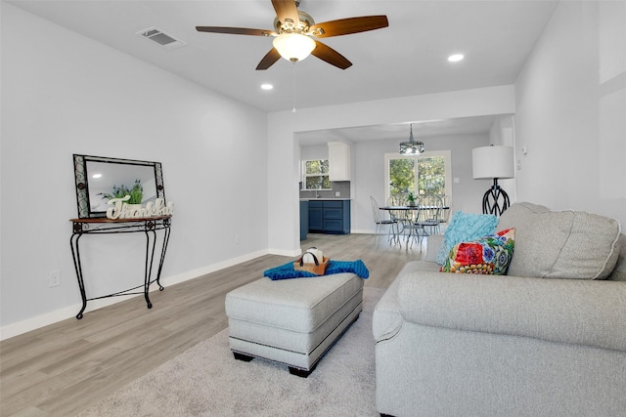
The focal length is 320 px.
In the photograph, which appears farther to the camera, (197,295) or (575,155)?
(197,295)

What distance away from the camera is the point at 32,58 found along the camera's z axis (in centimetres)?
246

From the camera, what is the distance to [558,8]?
2.40m

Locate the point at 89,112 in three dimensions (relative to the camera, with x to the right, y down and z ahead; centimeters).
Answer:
(-199, -85, 284)

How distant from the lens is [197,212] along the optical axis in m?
3.96

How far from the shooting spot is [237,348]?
188 centimetres

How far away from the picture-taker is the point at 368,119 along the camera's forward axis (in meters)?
4.73

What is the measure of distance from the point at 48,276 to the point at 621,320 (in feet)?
11.2

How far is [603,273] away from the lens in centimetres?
112

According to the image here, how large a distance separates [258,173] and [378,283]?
268cm

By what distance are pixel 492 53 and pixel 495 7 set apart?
2.88 ft

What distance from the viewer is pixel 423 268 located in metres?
2.12

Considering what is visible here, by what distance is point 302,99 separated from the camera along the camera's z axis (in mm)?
4621

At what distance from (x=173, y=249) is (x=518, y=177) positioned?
13.9 feet

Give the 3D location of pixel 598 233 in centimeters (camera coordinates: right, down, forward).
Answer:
(100, 9, 112)

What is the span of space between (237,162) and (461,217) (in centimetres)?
330

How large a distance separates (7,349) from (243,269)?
7.98 ft

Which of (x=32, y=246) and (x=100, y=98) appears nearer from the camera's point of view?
(x=32, y=246)

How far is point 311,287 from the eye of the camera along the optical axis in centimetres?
191

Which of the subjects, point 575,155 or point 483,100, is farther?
point 483,100

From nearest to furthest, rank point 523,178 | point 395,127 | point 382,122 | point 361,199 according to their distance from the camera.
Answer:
point 523,178, point 382,122, point 395,127, point 361,199

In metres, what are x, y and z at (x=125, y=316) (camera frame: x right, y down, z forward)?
(-1.57, 0.91, 2.67)

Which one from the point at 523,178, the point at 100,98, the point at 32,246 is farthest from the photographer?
the point at 523,178
